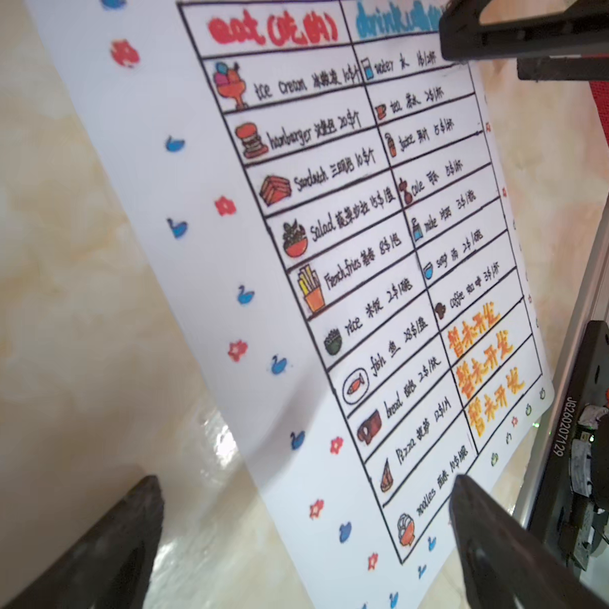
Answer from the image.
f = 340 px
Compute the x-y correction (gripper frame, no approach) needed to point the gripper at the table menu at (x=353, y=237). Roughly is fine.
2 cm to the right, then 5 cm up

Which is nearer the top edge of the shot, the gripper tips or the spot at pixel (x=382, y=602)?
the gripper tips

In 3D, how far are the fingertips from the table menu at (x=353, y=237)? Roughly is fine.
9 cm

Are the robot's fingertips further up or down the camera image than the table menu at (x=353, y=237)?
down

